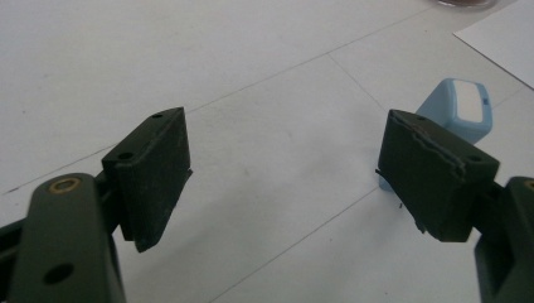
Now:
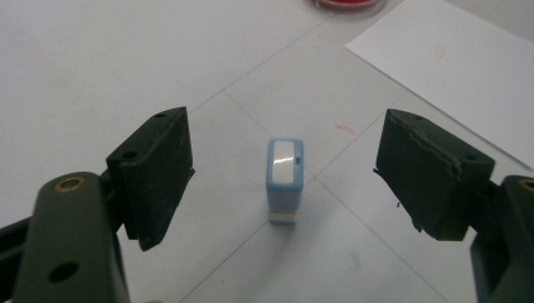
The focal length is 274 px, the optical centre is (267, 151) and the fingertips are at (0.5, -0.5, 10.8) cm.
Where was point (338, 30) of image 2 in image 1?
[446, 18]
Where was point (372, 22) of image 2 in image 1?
[483, 15]
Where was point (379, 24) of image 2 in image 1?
[492, 19]
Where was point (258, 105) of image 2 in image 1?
[365, 73]
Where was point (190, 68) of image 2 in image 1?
[293, 27]
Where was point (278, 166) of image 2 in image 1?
[463, 103]
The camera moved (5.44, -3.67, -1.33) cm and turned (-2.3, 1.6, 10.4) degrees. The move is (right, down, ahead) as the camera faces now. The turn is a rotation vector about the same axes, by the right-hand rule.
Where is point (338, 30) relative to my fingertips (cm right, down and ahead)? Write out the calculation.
Same point in image 1: (446, 18)
Lens distortion: small
Corrected for the turn = (446, 18) rotated by (2.3, -1.6, -10.4) degrees = (411, -23)
Shift in x = 411 - 338 = 73 px
Pixels from centre = 411 - 267 = 144 px
Depth = (focal length * move right - pixels from centre * move ahead) / shift = (274 * 5.44 - 144 * (-1.33)) / 73 = (1490.56 - (-191.52)) / 73 = 1682.08 / 73 = 23.0 cm
Right of the camera = (x - centre x) * depth / focal length = (338 - 267) * 23.0 / 274 = 6.0 cm
Down from the camera = (y - centre y) * depth / focal length = (30 - 151) * 23.0 / 274 = -10.2 cm
Offset = (right, down, depth) - fingertips = (6.0, -10.2, 23.0) - (0.5, -0.5, 10.8) = (5.5, -9.7, 12.2) cm
Between the fingers? no
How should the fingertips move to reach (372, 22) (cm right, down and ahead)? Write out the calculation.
Same point in image 1: (483, 15)
Lens distortion: small
Corrected for the turn = (483, 15) rotated by (2.3, -1.6, -10.4) degrees = (447, -33)
Shift in x = 447 - 372 = 75 px
Pixels from centre = 447 - 267 = 180 px
Depth = (focal length * move right - pixels from centre * move ahead) / shift = (274 * 5.44 - 180 * (-1.33)) / 75 = (1490.56 - (-239.4)) / 75 = 1729.96 / 75 = 23.1 cm
Right of the camera = (x - centre x) * depth / focal length = (372 - 267) * 23.1 / 274 = 8.9 cm
Down from the camera = (y - centre y) * depth / focal length = (22 - 151) * 23.1 / 274 = -10.9 cm
Offset = (right, down, depth) - fingertips = (8.9, -10.9, 23.1) - (0.5, -0.5, 10.8) = (8.4, -10.4, 12.3) cm
Between the fingers? no
